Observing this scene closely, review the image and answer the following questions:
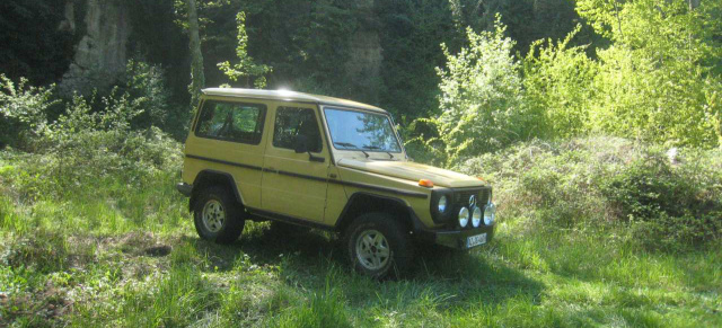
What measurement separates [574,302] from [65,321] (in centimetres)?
446

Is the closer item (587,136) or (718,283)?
(718,283)

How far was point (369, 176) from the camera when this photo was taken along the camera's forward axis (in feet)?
18.1

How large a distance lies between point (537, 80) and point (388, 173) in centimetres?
959

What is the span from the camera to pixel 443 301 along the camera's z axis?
4.92 metres

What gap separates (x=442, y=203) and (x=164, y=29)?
67.8 ft

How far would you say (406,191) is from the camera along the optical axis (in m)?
5.29

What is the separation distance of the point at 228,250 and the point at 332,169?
1.85 metres

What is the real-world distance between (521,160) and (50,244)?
810cm

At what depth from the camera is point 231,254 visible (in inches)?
251

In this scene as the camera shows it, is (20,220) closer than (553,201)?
Yes

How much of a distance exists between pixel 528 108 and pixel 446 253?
7.82 m

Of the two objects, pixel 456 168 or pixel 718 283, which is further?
pixel 456 168

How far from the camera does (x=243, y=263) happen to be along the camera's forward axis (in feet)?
18.0

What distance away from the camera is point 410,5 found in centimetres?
2855

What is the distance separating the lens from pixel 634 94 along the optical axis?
33.6 ft

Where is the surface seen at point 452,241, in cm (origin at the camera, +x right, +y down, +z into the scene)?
(94, 79, 523)

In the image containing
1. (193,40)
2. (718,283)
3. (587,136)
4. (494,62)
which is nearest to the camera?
(718,283)

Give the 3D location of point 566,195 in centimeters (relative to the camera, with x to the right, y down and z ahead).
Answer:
(337, 52, 838)

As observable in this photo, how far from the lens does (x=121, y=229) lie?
6992 millimetres

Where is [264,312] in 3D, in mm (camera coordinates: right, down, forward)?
(-811, 1253, 4312)

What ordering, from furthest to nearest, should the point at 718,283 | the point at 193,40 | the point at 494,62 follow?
the point at 193,40, the point at 494,62, the point at 718,283

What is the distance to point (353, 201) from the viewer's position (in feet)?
18.4
